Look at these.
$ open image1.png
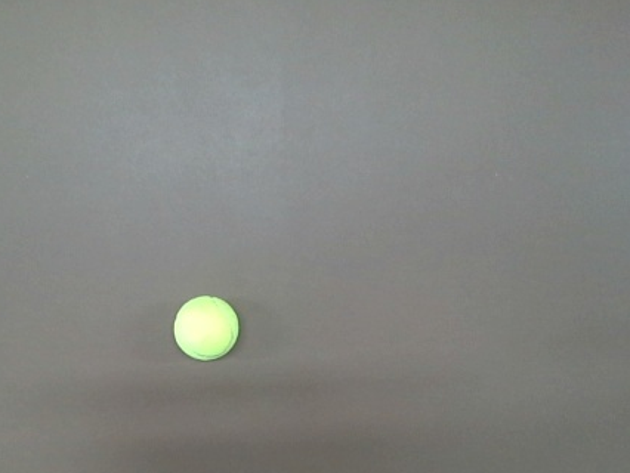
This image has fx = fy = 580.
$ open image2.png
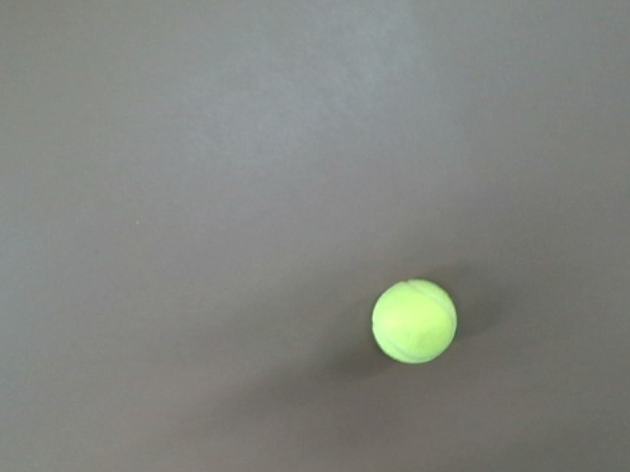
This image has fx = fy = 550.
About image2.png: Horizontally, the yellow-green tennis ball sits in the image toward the right.
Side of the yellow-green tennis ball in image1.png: left.
